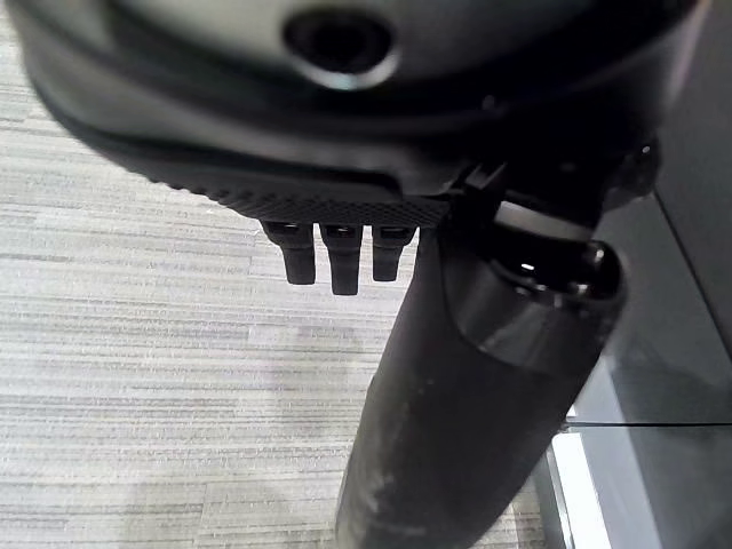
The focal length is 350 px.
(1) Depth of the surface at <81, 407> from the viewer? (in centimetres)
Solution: 46.7 centimetres.
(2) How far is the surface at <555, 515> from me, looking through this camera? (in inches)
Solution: 18.1 inches.
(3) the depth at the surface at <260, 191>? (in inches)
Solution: 2.4 inches.
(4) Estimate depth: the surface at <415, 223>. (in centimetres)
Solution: 6.8 centimetres.
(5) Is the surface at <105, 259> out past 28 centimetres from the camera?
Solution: Yes.
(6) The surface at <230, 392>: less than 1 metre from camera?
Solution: Yes.
